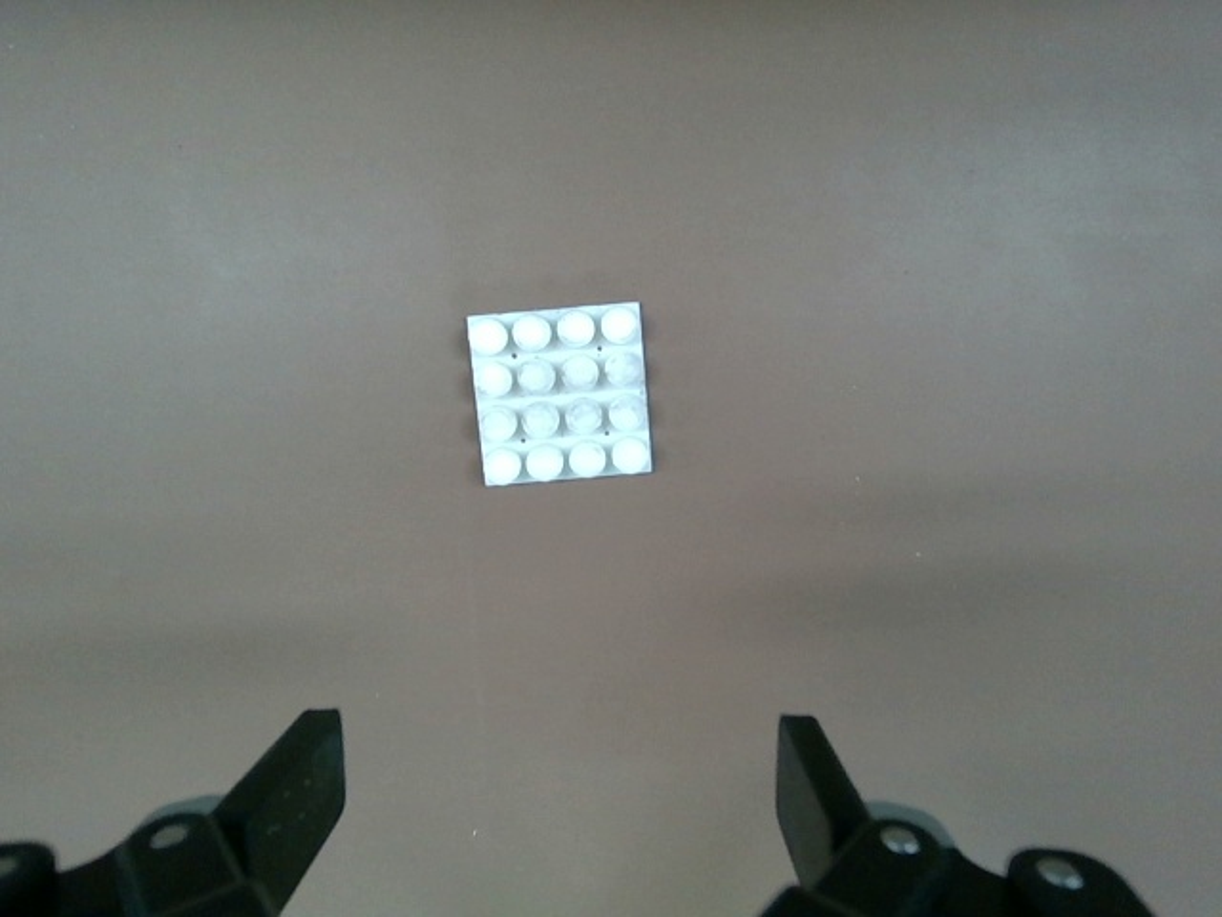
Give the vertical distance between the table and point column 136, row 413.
0.0 centimeters.
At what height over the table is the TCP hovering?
40.6 centimeters.
